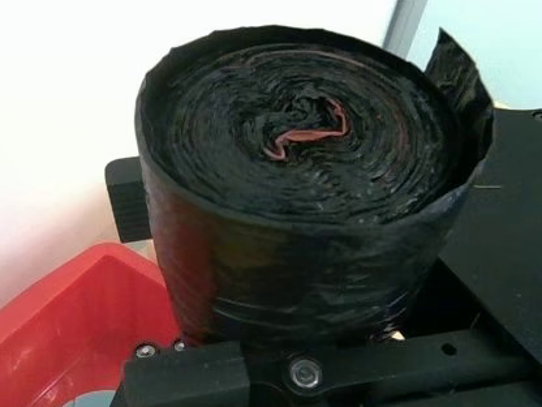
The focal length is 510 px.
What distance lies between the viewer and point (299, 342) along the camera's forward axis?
7.5 centimetres

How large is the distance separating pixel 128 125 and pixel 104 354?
0.466 feet

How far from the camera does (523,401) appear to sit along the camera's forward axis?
0.205 ft

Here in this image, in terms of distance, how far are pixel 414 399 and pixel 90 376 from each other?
26.1 centimetres

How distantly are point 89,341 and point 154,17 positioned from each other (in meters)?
0.194

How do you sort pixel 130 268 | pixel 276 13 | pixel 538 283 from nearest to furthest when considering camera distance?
pixel 538 283 < pixel 130 268 < pixel 276 13

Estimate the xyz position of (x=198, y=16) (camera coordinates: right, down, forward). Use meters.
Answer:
(-0.047, -0.121, 0.341)

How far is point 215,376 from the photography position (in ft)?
0.237

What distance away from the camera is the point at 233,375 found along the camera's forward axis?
73 mm

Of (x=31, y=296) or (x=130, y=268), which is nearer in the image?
(x=31, y=296)

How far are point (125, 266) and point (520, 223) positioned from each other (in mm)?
237

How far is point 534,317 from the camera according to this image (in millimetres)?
67

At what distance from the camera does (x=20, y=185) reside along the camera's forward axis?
0.255 metres

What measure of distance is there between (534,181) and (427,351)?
0.033 metres

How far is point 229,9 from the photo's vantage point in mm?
375

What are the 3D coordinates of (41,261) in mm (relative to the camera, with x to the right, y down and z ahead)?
(-134, 34, 292)

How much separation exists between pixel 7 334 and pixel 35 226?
0.231 feet

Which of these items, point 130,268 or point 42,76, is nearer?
point 42,76

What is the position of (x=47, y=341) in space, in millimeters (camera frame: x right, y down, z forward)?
(-117, 72, 258)

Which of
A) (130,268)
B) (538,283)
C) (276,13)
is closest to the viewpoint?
(538,283)

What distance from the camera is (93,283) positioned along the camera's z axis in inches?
10.88

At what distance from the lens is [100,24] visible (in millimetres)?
264
